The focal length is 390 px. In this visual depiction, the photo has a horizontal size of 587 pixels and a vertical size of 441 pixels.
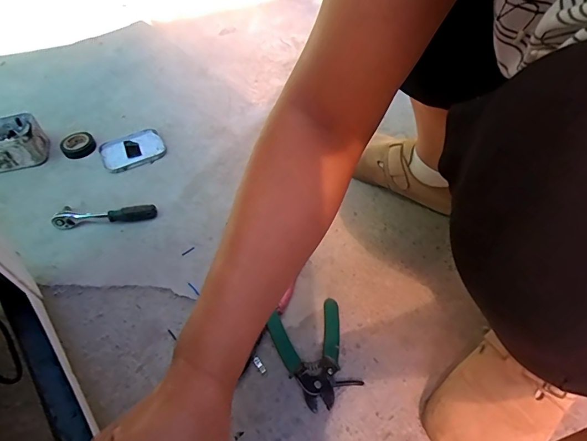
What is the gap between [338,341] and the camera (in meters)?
0.479

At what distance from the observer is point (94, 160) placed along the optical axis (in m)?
0.686

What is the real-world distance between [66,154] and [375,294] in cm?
57.3

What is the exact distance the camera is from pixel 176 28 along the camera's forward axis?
0.976 metres

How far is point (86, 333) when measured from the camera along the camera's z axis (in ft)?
1.621

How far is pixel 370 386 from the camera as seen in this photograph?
452 millimetres

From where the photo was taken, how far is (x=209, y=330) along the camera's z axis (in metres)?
0.265

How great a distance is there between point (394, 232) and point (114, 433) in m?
0.451

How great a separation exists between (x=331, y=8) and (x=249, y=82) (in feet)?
2.012

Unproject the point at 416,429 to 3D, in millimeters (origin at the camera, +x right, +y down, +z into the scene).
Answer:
(135, 229, 425)

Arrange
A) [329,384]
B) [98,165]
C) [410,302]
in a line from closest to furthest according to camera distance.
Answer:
[329,384] < [410,302] < [98,165]

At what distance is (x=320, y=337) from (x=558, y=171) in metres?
0.384

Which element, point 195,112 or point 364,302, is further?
point 195,112

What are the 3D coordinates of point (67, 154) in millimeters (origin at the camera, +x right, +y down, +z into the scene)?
(-395, -116, 680)

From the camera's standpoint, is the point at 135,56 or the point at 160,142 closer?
the point at 160,142

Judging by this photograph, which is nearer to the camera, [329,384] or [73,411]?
[73,411]

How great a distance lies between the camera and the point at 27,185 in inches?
25.26

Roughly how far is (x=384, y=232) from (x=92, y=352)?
429mm

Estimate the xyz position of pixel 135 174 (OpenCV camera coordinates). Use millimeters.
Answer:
(-270, -78, 663)

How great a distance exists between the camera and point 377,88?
0.275 metres

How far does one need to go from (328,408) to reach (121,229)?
39.1 cm

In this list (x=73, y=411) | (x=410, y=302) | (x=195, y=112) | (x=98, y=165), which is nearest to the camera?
(x=73, y=411)

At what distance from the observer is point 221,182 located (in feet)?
2.140
